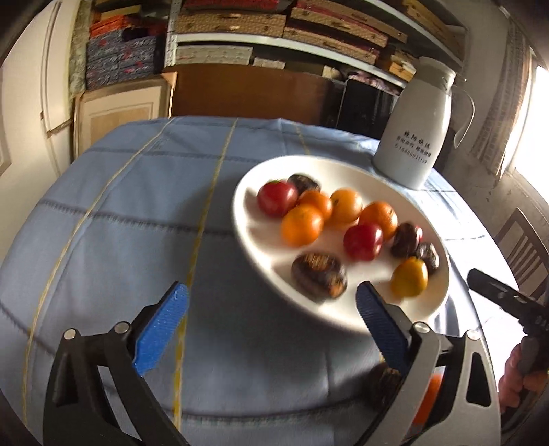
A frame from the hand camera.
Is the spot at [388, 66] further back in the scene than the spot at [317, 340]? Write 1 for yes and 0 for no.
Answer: 1
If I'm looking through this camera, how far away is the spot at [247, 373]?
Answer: 11.7 centimetres
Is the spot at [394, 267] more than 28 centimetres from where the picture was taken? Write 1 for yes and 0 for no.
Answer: 0
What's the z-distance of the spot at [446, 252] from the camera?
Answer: 18.8 centimetres
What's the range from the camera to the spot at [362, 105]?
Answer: 91.7 centimetres
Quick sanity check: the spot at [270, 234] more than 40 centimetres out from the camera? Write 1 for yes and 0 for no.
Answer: 0
